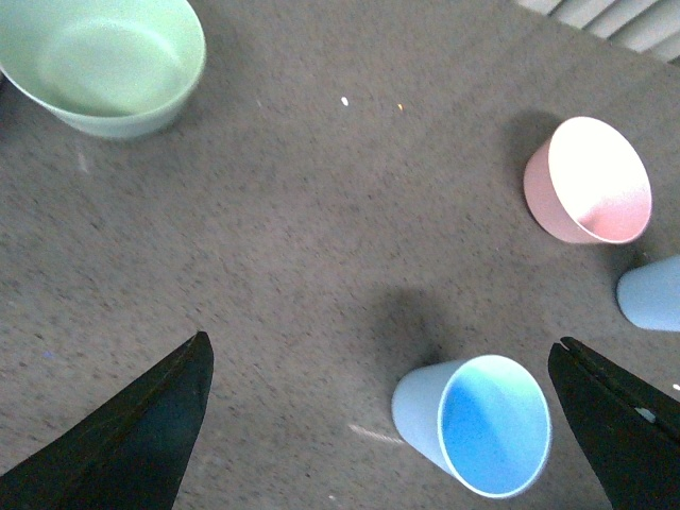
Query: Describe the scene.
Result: Several pastel cups and a pale green bowl-like container sit on a speckled grey-brown surface. A light blue cup is near the bottom between two dark gripper fingers, with a pink cup and part of another blue item towards the right. White slats or ridges show in the top right corner.
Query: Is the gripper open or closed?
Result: The gripper is open.
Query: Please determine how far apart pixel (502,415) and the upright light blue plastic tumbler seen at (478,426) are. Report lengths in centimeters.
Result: 2.0
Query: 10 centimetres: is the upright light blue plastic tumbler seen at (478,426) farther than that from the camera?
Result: yes
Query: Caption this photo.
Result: Gripper above pastel cups on a speckled surface
